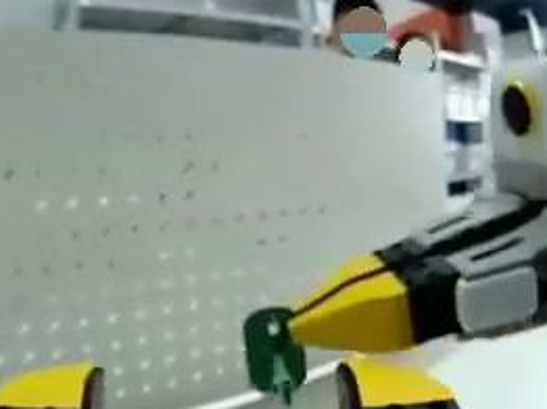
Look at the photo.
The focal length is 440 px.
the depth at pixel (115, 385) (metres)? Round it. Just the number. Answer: 0.36
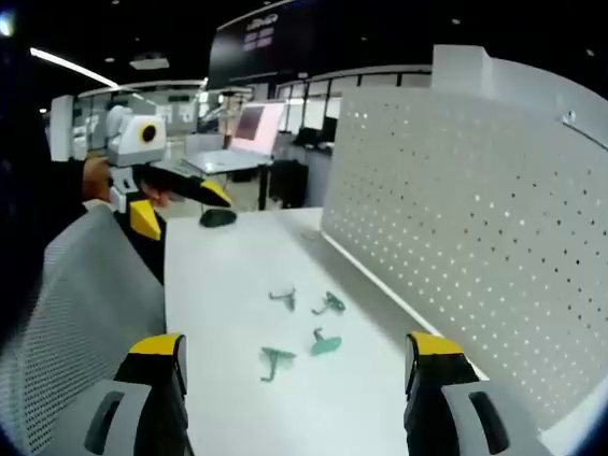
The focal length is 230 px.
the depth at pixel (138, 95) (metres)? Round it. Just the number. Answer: 3.65
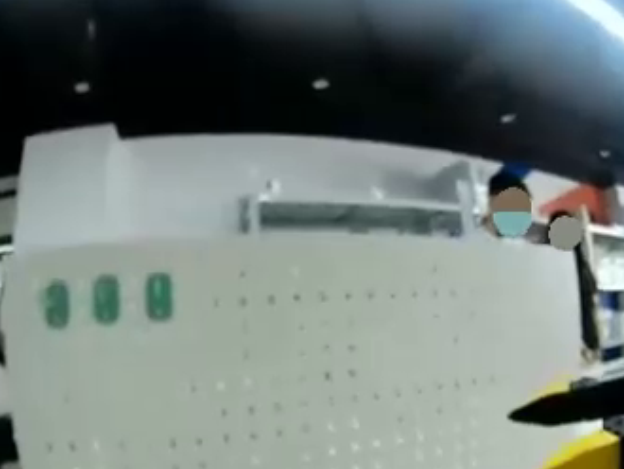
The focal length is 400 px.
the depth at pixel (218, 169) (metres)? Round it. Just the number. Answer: 2.94
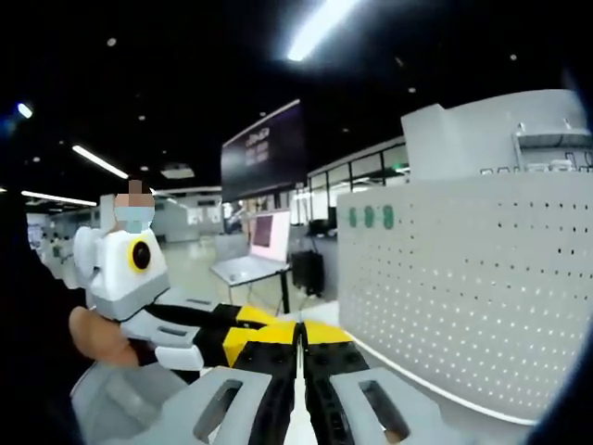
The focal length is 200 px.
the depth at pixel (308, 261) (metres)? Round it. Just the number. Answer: 2.66
